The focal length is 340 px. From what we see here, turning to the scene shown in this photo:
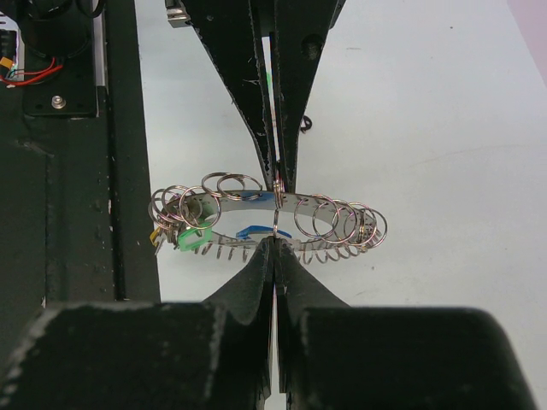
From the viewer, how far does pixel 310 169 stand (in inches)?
17.03

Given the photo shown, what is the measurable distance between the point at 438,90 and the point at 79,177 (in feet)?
1.74

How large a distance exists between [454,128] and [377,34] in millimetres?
197

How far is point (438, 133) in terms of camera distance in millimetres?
507

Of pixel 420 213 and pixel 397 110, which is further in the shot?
pixel 397 110

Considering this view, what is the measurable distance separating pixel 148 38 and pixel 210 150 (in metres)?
0.18

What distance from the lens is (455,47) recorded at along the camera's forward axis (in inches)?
22.85

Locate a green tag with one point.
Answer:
(195, 237)

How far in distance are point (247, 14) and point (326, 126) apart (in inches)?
14.04

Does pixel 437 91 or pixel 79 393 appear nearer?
pixel 79 393

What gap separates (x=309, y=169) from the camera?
0.43 meters

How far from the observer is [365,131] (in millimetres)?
474

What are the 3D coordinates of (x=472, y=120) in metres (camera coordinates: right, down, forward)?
(0.314, -0.139, 0.534)

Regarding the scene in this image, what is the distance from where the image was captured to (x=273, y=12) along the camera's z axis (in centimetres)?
11.4

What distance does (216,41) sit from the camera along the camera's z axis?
0.12m

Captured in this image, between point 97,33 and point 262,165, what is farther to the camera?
point 97,33

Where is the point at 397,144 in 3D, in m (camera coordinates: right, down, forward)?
(0.174, -0.090, 0.481)

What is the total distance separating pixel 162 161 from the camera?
38.8 centimetres
